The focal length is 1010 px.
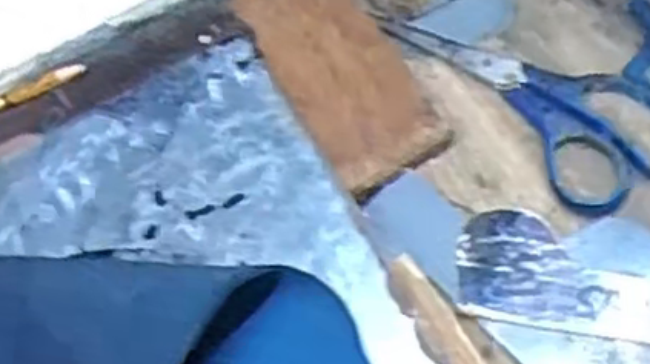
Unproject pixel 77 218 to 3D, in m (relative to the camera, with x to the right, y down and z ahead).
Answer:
(-0.117, 0.017, 0.487)

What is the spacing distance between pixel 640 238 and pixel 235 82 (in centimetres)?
20.9

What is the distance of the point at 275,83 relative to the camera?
50.1 cm

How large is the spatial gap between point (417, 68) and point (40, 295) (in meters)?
0.219

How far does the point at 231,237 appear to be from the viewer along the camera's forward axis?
46.6 cm

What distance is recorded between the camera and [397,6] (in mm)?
536

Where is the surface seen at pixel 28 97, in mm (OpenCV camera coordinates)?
(-147, -42, 515)

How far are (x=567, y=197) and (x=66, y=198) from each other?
23.9 centimetres

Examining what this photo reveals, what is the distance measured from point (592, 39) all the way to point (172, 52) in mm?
215

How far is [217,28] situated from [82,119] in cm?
8.1

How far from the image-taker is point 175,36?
52.1 cm

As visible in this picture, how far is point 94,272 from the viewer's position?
427 mm

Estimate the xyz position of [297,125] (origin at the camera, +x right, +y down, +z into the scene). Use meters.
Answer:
(-0.013, -0.027, 0.486)

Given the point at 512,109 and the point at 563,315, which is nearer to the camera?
the point at 563,315

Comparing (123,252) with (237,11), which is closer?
(123,252)

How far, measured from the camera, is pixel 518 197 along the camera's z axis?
48.1 centimetres

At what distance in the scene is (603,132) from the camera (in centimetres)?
48.3

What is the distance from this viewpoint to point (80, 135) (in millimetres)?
503

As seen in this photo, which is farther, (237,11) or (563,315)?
(237,11)

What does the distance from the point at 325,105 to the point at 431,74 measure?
0.062 m

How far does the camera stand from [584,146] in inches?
19.05
